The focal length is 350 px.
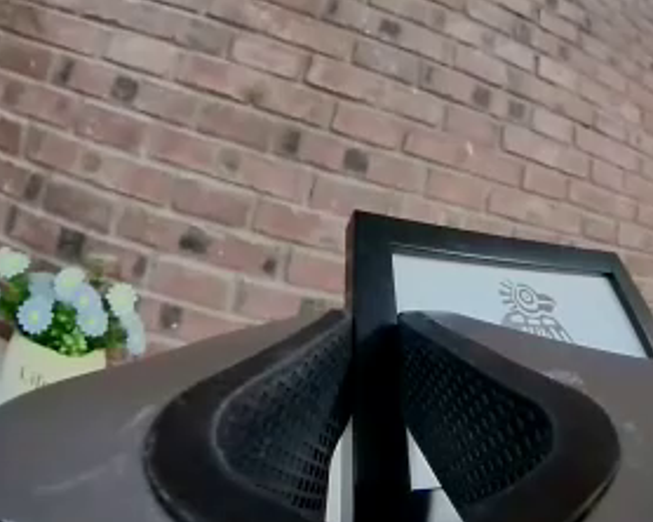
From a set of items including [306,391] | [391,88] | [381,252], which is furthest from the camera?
[391,88]

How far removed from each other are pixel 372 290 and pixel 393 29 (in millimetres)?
529

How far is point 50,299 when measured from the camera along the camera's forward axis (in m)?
0.350

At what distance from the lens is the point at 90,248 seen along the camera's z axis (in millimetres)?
473

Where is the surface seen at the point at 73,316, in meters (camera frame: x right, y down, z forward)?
(-0.263, 0.072, 0.355)

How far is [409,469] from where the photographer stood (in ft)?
0.368

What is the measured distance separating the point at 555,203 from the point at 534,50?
0.307 meters

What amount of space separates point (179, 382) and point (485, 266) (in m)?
0.115

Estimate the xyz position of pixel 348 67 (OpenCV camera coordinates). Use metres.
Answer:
(0.031, -0.293, 0.486)

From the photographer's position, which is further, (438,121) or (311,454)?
(438,121)

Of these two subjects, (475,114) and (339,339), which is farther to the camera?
(475,114)

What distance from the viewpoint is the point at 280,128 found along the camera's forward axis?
0.488 m

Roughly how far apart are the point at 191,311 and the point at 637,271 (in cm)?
90.5

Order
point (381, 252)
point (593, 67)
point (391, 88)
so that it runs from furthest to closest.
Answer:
point (593, 67)
point (391, 88)
point (381, 252)

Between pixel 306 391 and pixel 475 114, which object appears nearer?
pixel 306 391

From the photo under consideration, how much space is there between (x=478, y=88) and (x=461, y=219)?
23.4 cm

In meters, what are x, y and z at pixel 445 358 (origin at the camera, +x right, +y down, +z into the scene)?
(0.031, 0.027, 0.096)

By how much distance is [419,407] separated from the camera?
0.373 ft

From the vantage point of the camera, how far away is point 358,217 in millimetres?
140

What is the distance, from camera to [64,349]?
358mm

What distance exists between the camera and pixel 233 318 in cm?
52.6

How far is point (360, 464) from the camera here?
11.7 cm

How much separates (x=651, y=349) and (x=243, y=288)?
467mm
